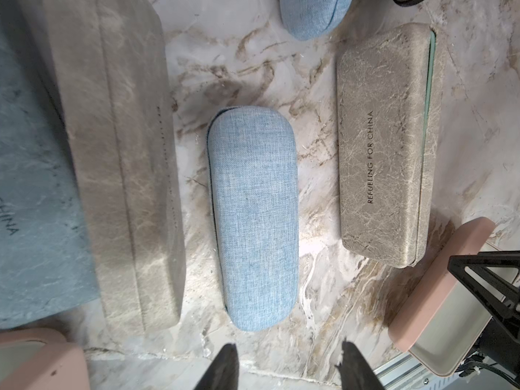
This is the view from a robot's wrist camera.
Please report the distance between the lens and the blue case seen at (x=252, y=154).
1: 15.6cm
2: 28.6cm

1

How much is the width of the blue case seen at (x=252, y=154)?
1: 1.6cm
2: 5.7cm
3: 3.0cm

2

